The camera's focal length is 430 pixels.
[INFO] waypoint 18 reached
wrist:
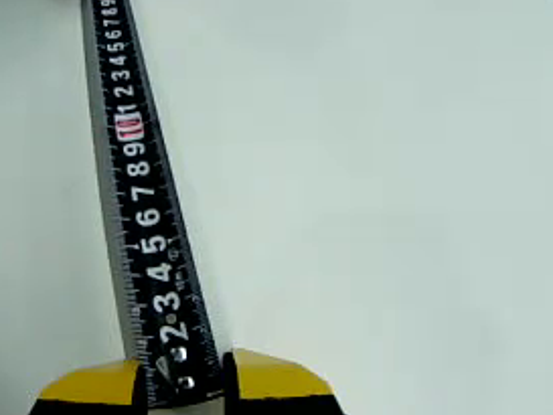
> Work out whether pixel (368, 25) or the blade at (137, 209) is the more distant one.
Pixel (368, 25)
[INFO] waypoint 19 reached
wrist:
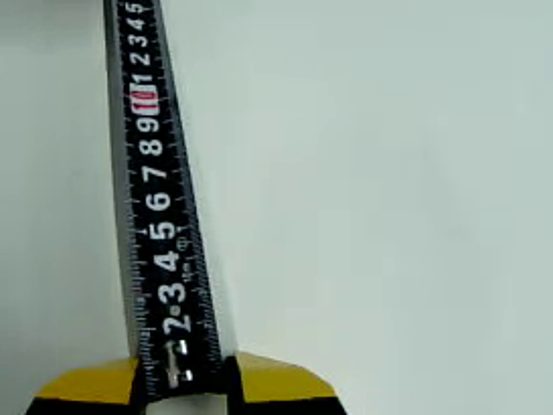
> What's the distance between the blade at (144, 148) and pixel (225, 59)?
About 60 mm
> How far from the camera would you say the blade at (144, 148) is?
About 135 mm
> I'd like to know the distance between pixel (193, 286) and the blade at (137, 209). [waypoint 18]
About 34 mm
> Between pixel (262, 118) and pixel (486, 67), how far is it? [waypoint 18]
About 152 mm
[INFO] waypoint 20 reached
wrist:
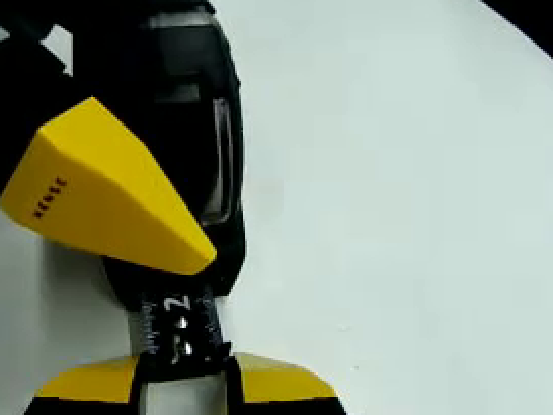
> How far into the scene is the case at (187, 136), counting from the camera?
About 99 mm
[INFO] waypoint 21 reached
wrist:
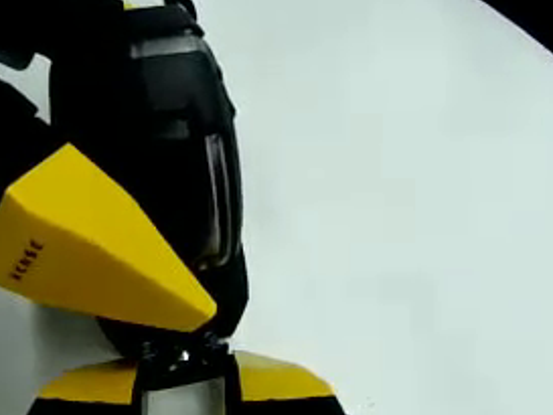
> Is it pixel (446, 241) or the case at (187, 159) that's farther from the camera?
Pixel (446, 241)
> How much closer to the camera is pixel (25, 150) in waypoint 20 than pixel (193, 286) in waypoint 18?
56 mm
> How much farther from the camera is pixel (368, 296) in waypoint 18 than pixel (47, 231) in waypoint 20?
64 mm
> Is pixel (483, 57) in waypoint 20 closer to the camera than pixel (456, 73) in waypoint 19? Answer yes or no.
No
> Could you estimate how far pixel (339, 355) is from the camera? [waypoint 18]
About 141 mm
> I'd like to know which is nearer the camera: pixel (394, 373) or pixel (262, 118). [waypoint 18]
Pixel (394, 373)
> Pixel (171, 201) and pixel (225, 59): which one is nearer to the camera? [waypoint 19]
Pixel (171, 201)
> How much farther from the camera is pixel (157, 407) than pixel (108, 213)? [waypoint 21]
About 38 mm
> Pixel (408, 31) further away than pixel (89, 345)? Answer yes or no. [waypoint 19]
Yes
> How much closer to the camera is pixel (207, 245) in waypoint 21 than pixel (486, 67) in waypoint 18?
134 mm
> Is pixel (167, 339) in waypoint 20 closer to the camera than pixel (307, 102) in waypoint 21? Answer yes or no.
Yes
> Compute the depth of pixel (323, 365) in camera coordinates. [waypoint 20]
About 136 mm
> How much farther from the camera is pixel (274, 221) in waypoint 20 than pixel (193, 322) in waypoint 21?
78 mm
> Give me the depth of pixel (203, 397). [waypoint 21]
About 122 mm
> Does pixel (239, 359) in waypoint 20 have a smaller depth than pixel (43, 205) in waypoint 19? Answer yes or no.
Yes
